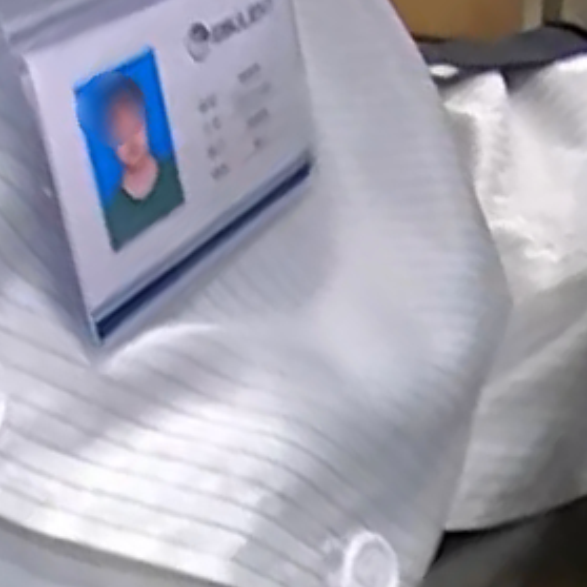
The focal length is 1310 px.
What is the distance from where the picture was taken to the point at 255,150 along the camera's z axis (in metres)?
0.31

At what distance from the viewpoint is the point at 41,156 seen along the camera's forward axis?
25.1 cm

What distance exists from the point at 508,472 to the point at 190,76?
16.2 cm

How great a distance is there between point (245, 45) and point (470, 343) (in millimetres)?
99

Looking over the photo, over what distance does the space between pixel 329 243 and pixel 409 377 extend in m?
0.05

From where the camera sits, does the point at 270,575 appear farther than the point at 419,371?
No

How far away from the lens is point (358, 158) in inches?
14.51

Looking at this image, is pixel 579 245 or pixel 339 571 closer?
pixel 339 571

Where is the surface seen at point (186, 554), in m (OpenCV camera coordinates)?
(-0.021, 0.051, 0.263)

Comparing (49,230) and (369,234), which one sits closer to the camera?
(49,230)

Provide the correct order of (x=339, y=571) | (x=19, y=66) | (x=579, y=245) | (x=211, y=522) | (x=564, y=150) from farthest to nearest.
(x=564, y=150) > (x=579, y=245) > (x=339, y=571) > (x=211, y=522) > (x=19, y=66)

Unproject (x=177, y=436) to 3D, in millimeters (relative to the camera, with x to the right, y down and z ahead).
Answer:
(-24, 29, 273)

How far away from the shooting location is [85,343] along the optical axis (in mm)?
264

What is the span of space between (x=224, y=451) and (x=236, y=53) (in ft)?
0.29

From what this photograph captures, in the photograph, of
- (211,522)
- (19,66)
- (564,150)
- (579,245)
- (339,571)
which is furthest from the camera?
(564,150)

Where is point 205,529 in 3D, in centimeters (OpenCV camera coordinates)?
(-1.8, 4.7, 26.6)

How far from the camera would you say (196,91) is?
28.3 cm

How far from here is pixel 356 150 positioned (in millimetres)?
371

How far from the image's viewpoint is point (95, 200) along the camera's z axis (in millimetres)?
259

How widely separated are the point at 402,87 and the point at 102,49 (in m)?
0.15

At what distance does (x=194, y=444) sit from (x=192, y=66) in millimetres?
80

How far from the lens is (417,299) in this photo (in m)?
0.34

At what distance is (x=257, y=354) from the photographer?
0.967 ft
